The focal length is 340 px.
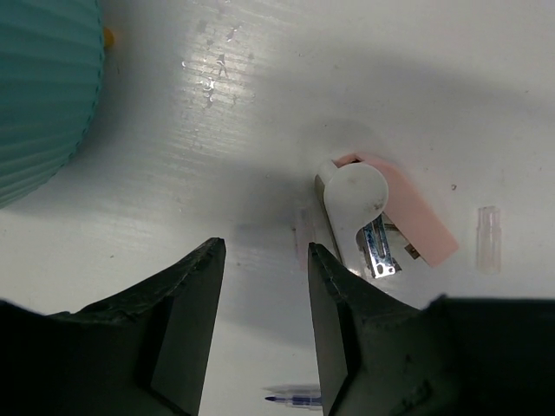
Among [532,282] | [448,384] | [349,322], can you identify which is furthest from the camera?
[532,282]

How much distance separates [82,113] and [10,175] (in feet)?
0.108

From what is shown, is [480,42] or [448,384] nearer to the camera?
[448,384]

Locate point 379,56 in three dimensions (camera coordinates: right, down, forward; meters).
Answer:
(0.043, -0.066, 0.144)

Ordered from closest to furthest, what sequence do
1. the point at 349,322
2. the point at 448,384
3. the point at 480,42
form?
the point at 448,384 → the point at 349,322 → the point at 480,42

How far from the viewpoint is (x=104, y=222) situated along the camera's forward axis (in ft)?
0.551

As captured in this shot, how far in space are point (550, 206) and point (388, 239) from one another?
8.0 centimetres

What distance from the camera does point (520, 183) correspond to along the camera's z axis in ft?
0.528

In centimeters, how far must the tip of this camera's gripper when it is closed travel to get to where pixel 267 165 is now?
3.9

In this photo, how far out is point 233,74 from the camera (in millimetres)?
147

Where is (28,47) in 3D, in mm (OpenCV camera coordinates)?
(-62, -41, 84)

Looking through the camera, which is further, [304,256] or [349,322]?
[304,256]

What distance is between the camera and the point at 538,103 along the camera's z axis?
150 millimetres

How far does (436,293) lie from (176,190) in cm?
14.4

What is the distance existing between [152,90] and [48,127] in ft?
0.179

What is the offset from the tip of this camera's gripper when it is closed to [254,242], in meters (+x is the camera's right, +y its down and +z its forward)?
(-0.005, -0.001, 0.021)

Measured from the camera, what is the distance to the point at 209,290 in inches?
4.88

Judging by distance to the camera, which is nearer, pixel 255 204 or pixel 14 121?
pixel 14 121

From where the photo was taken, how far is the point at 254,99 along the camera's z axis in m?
0.150

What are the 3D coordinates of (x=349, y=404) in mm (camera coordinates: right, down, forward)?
(16, 42, 74)

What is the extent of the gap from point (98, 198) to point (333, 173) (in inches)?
4.44

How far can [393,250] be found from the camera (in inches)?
6.77

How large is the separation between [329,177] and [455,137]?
0.065 meters

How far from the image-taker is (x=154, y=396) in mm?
75

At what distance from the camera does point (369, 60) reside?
0.475ft

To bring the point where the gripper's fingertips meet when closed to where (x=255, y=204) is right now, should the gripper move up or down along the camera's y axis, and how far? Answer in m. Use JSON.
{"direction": "up", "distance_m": 0.020}

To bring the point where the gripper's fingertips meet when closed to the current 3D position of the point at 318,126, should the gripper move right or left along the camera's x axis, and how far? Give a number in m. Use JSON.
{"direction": "right", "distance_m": 0.025}
